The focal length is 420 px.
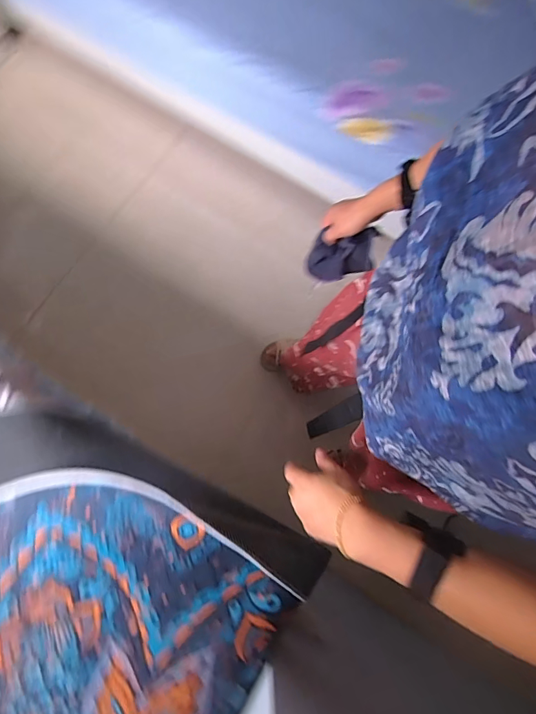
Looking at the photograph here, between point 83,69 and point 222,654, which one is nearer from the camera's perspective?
point 222,654

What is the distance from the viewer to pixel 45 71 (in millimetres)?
1476

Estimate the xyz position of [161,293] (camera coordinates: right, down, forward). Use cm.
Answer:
(-37.5, -22.3, 147.9)

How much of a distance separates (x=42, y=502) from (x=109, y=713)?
273 millimetres

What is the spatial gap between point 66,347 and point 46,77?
969 mm

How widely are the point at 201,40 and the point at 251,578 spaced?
1156mm

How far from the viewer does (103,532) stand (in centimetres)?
58.5

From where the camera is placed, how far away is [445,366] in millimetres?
260

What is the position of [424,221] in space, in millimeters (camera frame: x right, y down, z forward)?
(113, -98, 305)

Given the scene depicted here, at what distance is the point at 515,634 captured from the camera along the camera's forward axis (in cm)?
31.8

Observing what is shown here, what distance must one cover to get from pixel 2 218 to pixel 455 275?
2026mm

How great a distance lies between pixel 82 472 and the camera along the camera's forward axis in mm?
568

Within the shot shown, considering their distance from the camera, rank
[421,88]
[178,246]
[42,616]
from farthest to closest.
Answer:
[178,246] > [421,88] > [42,616]

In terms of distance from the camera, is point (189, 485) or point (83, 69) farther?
point (83, 69)

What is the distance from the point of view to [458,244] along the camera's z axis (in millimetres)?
265

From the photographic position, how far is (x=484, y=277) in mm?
231

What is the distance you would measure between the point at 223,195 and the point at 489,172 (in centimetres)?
130.1

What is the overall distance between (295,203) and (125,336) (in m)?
0.75

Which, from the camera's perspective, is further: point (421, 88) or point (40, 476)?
point (421, 88)

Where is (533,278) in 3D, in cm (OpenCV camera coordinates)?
(12.9, -3.8, 20.5)

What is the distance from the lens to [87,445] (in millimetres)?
652

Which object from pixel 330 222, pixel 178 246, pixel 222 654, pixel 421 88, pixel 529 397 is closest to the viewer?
pixel 529 397

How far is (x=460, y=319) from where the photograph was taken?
0.26m
